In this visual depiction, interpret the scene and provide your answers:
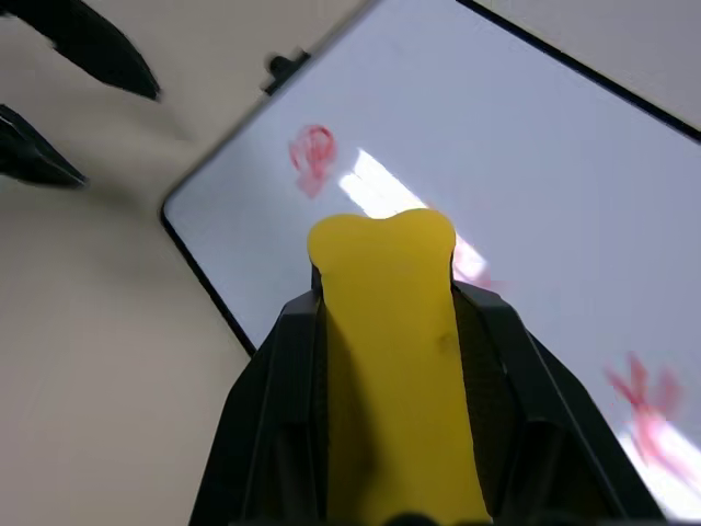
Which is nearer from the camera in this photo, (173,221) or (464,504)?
(464,504)

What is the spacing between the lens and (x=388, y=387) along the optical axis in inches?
3.45

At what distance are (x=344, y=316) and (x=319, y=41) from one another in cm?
19.5

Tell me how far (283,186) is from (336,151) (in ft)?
0.11

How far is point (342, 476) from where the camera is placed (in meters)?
0.08

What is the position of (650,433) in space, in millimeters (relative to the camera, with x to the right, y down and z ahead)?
(107, 60, 149)

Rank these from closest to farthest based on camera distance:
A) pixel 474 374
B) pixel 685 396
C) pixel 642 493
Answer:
pixel 642 493
pixel 474 374
pixel 685 396

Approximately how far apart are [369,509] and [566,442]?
4.0 centimetres

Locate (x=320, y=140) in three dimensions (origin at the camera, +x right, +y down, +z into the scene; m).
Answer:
(-0.013, -0.062, 0.220)

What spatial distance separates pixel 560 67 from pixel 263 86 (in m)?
0.15

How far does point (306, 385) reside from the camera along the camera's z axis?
0.07 m

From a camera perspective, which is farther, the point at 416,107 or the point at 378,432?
the point at 416,107

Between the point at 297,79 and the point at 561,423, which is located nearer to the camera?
the point at 561,423

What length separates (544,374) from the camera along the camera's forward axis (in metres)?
0.07

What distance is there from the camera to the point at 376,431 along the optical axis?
0.277 feet

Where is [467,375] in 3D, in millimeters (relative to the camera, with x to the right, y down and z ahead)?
(24, 22, 84)

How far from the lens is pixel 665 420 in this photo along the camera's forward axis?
0.488 feet

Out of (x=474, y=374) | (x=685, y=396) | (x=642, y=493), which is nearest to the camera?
(x=642, y=493)

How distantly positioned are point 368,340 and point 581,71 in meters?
0.17

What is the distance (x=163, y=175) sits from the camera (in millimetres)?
240

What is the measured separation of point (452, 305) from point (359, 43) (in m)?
0.18

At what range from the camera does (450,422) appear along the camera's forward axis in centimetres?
8.4

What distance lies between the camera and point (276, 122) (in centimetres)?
23.1
